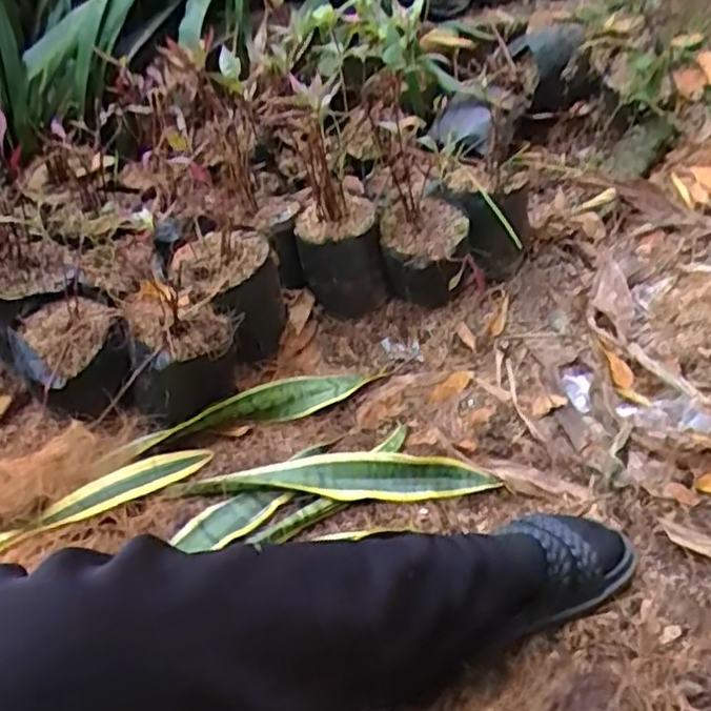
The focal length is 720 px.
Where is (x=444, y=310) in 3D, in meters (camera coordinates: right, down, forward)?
(0.110, -0.055, 0.891)

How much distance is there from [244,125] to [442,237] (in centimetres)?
28.5

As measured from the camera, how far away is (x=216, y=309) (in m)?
0.77

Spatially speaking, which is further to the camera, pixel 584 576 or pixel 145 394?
pixel 145 394

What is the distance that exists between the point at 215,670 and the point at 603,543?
1.447 ft

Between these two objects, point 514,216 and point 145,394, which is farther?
point 514,216

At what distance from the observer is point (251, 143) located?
0.92 meters

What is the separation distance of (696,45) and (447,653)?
947 millimetres

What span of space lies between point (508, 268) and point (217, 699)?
0.71m

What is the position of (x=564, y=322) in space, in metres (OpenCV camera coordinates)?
(0.254, -0.040, 0.876)

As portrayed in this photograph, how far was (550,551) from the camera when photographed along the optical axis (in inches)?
24.07

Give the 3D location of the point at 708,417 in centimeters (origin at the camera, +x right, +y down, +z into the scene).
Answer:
(35.7, 6.2, 72.7)

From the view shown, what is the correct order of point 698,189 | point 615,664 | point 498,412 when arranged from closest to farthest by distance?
1. point 615,664
2. point 498,412
3. point 698,189

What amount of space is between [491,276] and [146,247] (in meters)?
0.43

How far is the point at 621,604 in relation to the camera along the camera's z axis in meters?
0.64

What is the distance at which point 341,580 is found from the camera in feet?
1.43

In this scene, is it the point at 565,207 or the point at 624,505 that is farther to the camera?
the point at 565,207

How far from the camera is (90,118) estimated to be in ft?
2.67

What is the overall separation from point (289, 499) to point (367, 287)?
299 mm

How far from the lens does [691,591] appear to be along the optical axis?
2.082ft

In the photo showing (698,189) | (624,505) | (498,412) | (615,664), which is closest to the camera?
(615,664)

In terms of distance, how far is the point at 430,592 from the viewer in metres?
0.49

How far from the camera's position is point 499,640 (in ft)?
1.96
